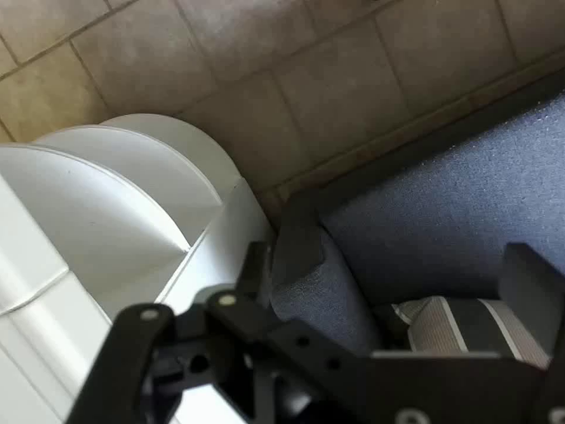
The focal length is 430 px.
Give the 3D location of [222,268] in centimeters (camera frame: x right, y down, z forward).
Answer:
(-10.7, 10.1, 77.7)

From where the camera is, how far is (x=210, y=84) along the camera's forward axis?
1189 millimetres

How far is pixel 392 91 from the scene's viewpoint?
1.15 meters

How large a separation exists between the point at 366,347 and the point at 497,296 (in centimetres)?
32.9

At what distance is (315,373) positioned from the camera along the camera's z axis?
0.269ft

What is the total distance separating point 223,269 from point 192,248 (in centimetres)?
9.6

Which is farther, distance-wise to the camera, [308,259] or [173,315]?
[308,259]

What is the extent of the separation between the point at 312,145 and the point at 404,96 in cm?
28.2

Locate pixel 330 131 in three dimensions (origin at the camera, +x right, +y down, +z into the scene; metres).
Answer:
(0.134, -0.226, 1.200)

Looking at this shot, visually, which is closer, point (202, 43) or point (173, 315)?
point (173, 315)

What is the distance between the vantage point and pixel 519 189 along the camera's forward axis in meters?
0.79

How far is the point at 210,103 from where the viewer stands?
1204 mm

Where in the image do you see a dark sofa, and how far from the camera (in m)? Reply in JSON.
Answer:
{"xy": [482, 194], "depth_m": 0.804}

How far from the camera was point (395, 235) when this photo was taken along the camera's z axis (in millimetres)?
845

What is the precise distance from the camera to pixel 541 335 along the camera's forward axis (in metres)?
0.13

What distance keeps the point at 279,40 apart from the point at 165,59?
31.3 cm

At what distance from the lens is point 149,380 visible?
0.09 m

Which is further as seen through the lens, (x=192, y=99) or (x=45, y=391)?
(x=192, y=99)
